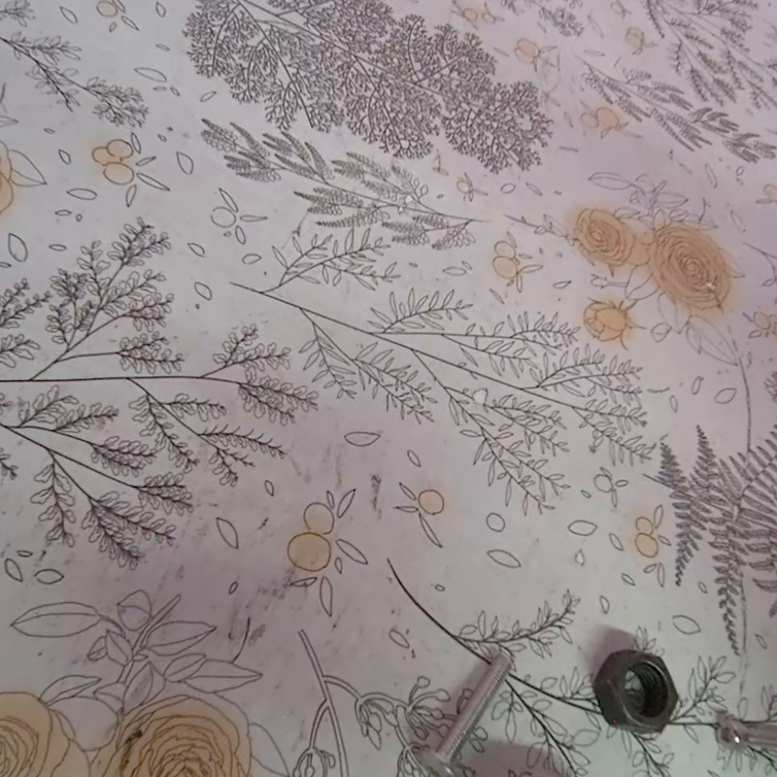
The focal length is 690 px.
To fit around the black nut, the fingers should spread 24 millimeters.
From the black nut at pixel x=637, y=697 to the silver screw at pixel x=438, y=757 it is 67 millimeters.
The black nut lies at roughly 213 millimeters from the camera.
